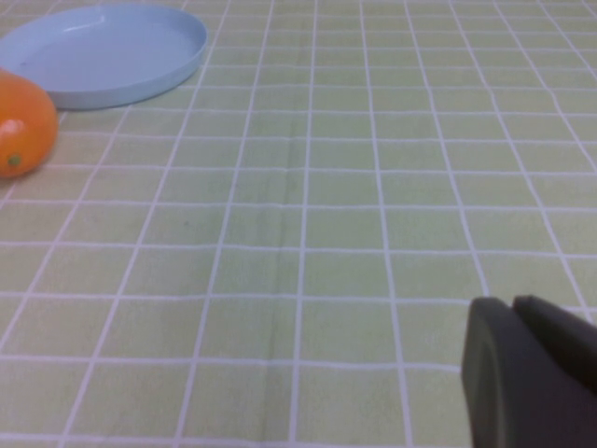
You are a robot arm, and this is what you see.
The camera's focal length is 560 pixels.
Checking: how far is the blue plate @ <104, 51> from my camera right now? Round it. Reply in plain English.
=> 0.48m from the camera.
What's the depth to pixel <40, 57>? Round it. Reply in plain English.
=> Roughly 0.47m from the viewpoint.
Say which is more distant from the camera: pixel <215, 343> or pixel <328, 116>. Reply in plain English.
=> Probably pixel <328, 116>.
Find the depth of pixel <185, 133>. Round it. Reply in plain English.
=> 0.39m.
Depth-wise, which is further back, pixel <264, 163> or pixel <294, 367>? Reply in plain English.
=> Pixel <264, 163>, it's more distant.
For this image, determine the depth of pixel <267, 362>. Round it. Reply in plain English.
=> It's 0.25m away.
